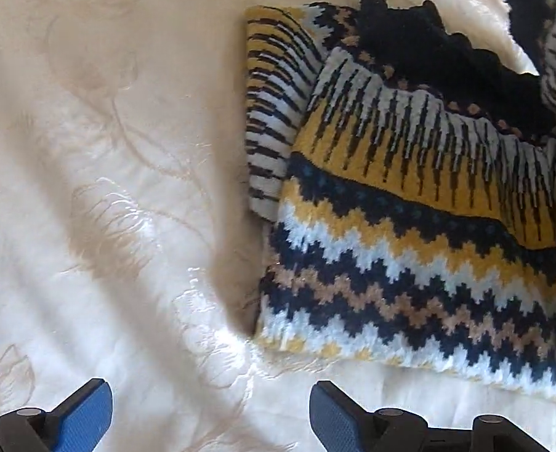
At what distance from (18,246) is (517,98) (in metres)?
0.352

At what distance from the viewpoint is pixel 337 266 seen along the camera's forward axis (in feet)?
0.724

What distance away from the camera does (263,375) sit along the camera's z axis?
20.3 cm

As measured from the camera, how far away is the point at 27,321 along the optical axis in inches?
7.55

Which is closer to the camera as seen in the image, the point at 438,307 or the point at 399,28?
the point at 438,307

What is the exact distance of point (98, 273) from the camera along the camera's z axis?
0.207 metres

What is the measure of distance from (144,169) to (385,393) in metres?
0.168

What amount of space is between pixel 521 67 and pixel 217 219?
0.315 metres

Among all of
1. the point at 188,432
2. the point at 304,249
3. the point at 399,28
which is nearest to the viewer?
the point at 188,432

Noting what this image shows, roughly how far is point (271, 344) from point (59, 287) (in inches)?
4.12

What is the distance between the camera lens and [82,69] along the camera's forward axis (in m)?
0.246

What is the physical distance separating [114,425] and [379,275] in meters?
0.146

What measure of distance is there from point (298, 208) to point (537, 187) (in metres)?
0.176

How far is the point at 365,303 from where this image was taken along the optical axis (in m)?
0.217

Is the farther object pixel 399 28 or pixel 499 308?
pixel 399 28

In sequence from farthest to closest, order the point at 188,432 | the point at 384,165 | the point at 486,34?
1. the point at 486,34
2. the point at 384,165
3. the point at 188,432

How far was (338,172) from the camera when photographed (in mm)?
241

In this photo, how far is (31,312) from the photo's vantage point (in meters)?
0.193

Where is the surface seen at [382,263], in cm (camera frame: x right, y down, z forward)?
(5.3, 1.8, 22.7)

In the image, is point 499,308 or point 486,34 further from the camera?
point 486,34

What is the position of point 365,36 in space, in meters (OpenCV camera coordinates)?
(0.062, -0.129, 0.290)

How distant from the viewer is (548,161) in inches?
11.23

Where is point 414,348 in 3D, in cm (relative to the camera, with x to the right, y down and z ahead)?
(6.8, 5.7, 21.2)
